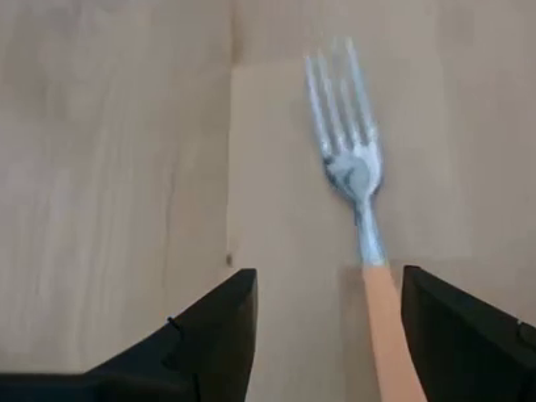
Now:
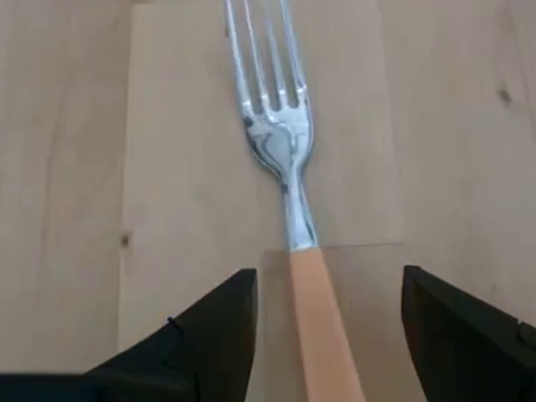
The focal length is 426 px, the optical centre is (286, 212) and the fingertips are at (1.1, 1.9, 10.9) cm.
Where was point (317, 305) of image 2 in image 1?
[385, 315]
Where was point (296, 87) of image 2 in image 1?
[366, 129]
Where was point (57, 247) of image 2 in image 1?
[176, 263]
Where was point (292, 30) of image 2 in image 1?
[361, 83]
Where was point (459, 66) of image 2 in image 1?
[515, 101]
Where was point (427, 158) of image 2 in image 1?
[487, 183]
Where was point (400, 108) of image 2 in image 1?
[460, 140]
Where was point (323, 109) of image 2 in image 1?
[393, 145]
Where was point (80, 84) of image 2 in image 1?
[191, 135]
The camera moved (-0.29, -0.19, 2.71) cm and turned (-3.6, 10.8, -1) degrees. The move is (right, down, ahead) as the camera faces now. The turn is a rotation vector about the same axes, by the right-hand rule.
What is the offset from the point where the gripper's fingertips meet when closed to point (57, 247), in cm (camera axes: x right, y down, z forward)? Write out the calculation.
Same point in image 1: (176, 263)
Lens distortion: small
With the camera's turn undone = (176, 263) rotated by (3.6, -10.8, 1) degrees = (85, 236)
Parallax in x = 85 - 57 = 28 px
Pixels from centre = 85 - 286 = -201 px
Depth = (focal length * move right - pixels from centre * move ahead) / parallax = (426 * (-0.29) - (-201) * 2.71) / 28 = (-123.54 - (-544.71)) / 28 = 421.17 / 28 = 15.0 cm
Right of the camera = (x - centre x) * depth / focal length = (57 - 286) * 15.0 / 426 = -8.1 cm
Down from the camera = (y - centre y) * depth / focal length = (247 - 212) * 15.0 / 426 = 1.2 cm
From the fingertips = (right, down, depth) - fingertips = (-8.1, 1.2, 15.0) - (1.1, 1.9, 10.9) = (-9.2, -0.7, 4.1) cm
Between the fingers? no
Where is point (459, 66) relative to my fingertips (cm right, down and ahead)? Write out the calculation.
Same point in image 1: (515, 101)
Lens distortion: small
With the camera's turn undone = (515, 101) rotated by (3.6, -10.8, 1) degrees = (425, 85)
Parallax in x = 425 - 459 = -34 px
Pixels from centre = 425 - 286 = 139 px
Depth = (focal length * move right - pixels from centre * move ahead) / parallax = (426 * (-0.29) - 139 * 2.71) / (-34) = (-123.54 - 376.69) / (-34) = -500.23 / (-34) = 14.7 cm
Right of the camera = (x - centre x) * depth / focal length = (459 - 286) * 14.7 / 426 = 6.0 cm
Down from the camera = (y - centre y) * depth / focal length = (66 - 212) * 14.7 / 426 = -5.0 cm
From the fingertips = (right, down, depth) - fingertips = (6.0, -5.0, 14.7) - (1.1, 1.9, 10.9) = (4.9, -6.9, 3.8) cm
Between the fingers? no
